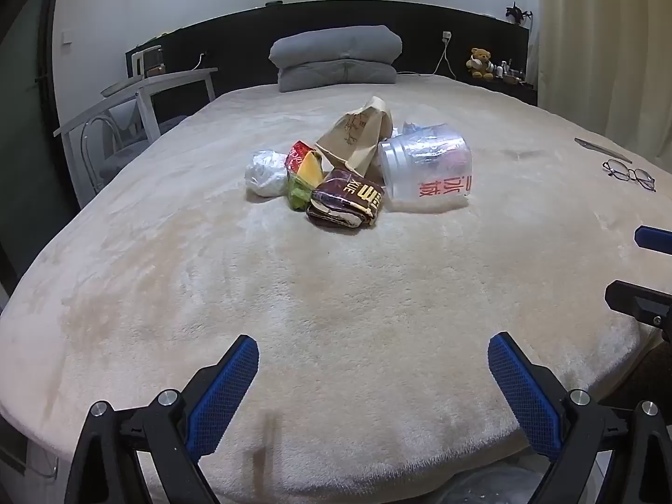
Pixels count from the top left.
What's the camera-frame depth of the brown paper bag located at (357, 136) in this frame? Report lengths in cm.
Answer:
Maybe 29.1 cm.
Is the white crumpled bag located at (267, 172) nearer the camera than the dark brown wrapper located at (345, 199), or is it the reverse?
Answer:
It's the dark brown wrapper.
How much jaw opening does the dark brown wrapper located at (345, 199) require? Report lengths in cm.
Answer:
I'd say 5.8 cm.
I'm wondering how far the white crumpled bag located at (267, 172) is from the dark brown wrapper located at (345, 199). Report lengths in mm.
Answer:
Roughly 98 mm in a straight line.
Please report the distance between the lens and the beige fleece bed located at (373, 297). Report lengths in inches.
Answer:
About 7.5 in from the camera.
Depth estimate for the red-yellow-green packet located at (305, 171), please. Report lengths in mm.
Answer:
251 mm or so.
